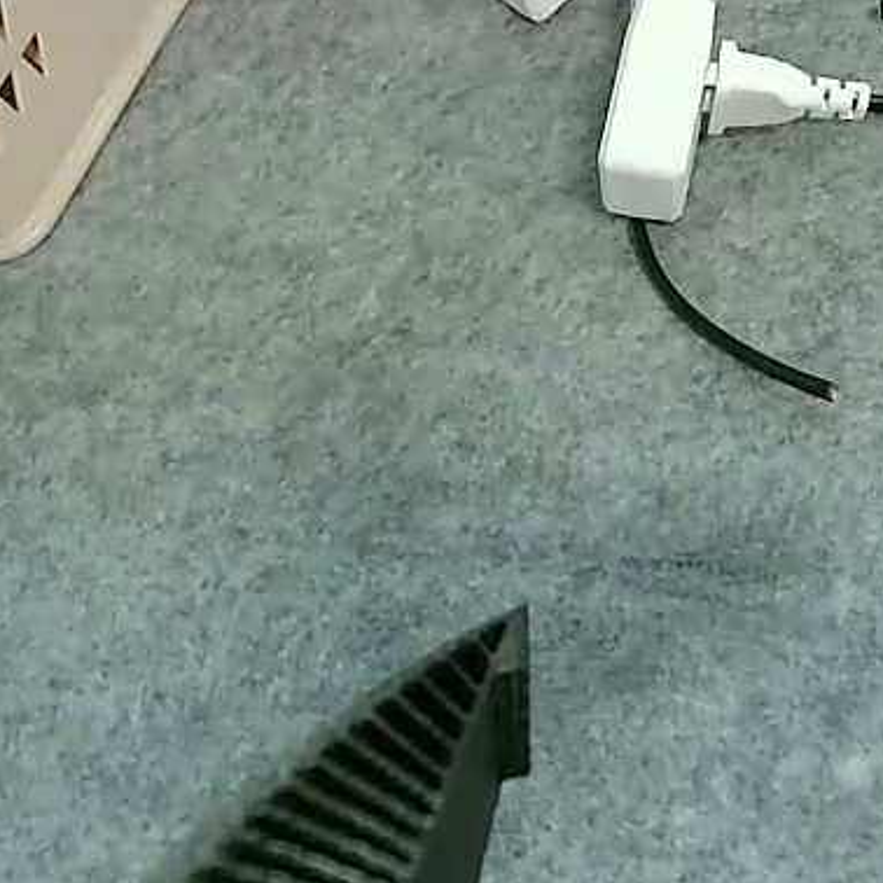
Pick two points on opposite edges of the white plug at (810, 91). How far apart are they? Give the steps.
Actual size ≈ 3.8 cm
Edge pixels: (715, 87), (869, 94)
Size in the image = √((869 − 715)² + (94 − 87)²) = 154 px
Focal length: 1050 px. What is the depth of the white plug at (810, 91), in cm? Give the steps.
Depth = focal length × actual size / size in the image = 1050 × 3.8 / 154 = 25.9 cm
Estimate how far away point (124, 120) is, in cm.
36.7
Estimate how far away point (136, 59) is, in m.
0.37
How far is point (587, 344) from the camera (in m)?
0.26
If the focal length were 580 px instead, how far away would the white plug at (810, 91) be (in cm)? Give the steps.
Depth = focal length × actual size / size in the image = 580 × 3.8 / 154 = 14.3 cm
